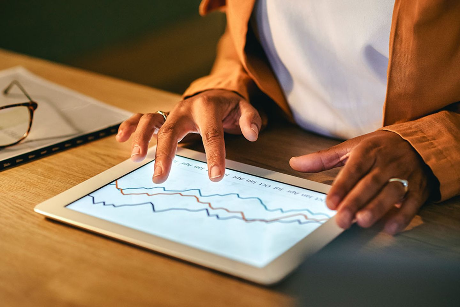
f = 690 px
The distance from the camera to the tablet at (204, 214) is 64.9 centimeters.
